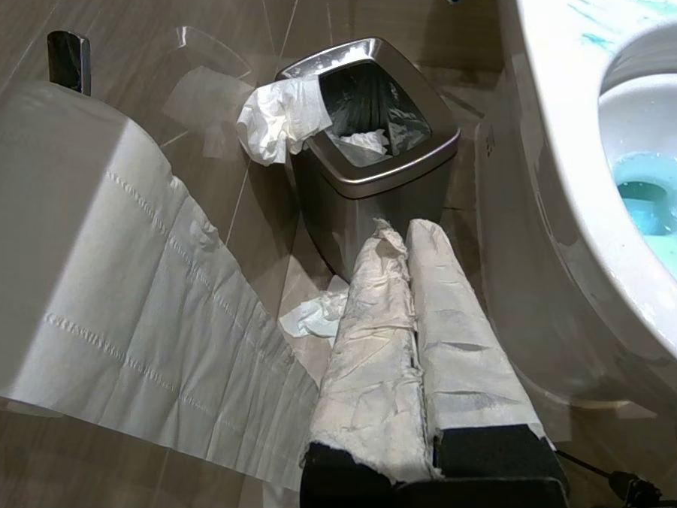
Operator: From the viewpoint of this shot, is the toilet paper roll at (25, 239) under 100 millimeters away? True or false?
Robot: False.
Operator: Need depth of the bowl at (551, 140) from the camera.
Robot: Roughly 417 millimeters.
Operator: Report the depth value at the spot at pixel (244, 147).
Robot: Roughly 580 millimeters.
